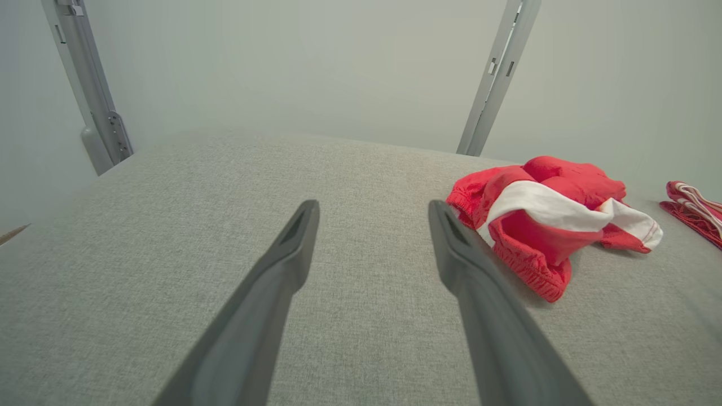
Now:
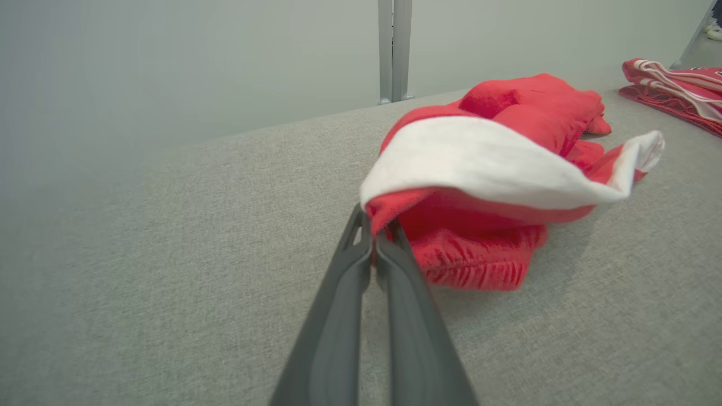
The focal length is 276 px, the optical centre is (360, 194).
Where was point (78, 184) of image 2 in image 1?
[251, 133]
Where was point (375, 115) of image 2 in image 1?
[457, 158]
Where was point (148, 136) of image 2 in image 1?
[276, 121]
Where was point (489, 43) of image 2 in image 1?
[564, 139]
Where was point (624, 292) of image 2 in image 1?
[600, 305]
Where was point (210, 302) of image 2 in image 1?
[342, 217]
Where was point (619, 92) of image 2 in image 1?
[659, 204]
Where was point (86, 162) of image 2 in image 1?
[225, 124]
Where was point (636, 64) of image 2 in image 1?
[677, 185]
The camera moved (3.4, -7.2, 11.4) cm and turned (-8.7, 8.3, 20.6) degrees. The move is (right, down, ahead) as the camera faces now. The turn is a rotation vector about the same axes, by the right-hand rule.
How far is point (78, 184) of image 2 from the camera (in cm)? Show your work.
Same point in image 1: (251, 133)
Lens distortion: too large to triangulate
Depth by eye ≈ 28.5 cm
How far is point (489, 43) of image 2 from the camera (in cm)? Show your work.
Same point in image 1: (564, 139)
Lens distortion: small
Corrected for the turn = (564, 139) rotated by (8.7, -8.3, -20.6) degrees = (481, 40)
Disparity in x = 481 − 489 = -8 px, too small to triangulate
Depth by eye ≈ 68.2 cm
